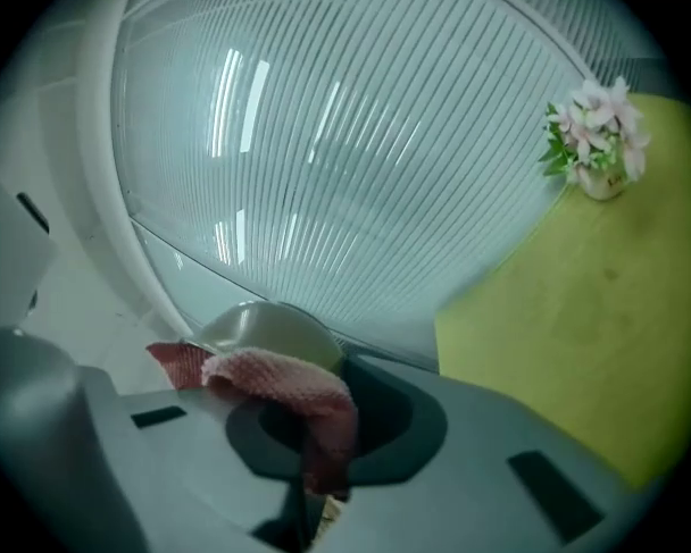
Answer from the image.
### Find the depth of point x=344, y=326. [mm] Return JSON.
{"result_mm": 721}

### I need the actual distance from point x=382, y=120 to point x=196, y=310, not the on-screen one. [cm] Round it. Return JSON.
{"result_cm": 161}

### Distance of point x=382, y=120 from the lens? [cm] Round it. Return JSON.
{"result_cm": 25}

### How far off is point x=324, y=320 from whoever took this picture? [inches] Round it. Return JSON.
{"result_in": 28}

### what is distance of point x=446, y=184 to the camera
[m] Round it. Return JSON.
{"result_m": 0.30}

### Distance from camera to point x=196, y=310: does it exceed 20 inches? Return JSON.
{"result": true}

